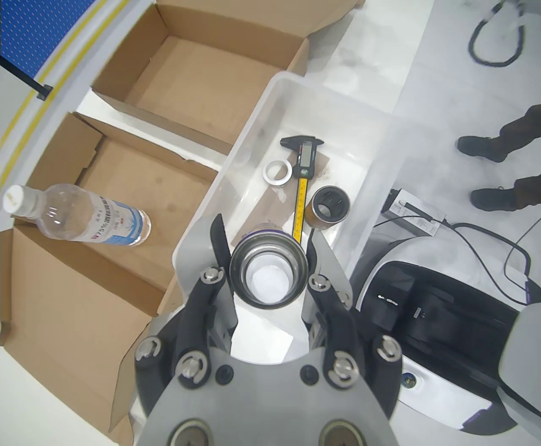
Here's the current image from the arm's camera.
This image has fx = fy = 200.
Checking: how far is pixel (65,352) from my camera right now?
approximately 319 millimetres
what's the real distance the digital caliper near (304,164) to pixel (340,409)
approximately 321 millimetres
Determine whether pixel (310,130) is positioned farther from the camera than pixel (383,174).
yes
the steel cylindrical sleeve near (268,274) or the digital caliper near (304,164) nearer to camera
the steel cylindrical sleeve
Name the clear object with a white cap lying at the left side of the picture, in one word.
Bottle
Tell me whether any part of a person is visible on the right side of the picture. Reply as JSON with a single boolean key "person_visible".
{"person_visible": true}
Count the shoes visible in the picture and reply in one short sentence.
There are two shoes visible.
